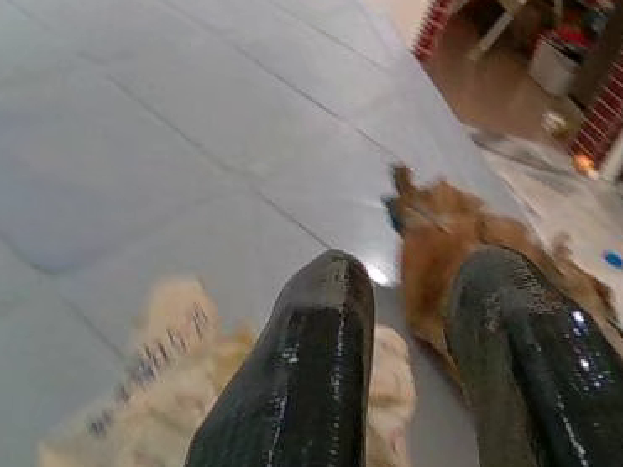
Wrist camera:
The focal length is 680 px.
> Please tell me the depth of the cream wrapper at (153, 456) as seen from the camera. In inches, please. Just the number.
5.5
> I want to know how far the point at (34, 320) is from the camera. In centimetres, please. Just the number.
21.2
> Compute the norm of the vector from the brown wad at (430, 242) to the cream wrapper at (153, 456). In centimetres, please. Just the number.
14.1
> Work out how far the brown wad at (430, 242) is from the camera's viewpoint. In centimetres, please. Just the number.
25.1
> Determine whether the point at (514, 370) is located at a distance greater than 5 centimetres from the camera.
Yes
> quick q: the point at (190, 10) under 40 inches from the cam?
Yes
